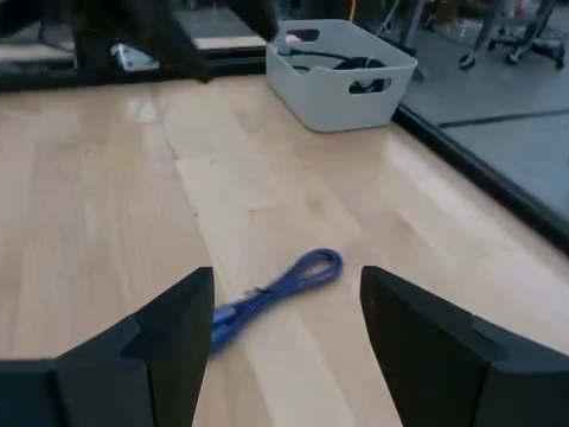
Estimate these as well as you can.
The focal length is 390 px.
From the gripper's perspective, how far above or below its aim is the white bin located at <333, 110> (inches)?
0.5 in up

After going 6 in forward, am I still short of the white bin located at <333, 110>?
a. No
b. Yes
b. Yes

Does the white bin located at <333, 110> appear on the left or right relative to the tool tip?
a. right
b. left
a. right

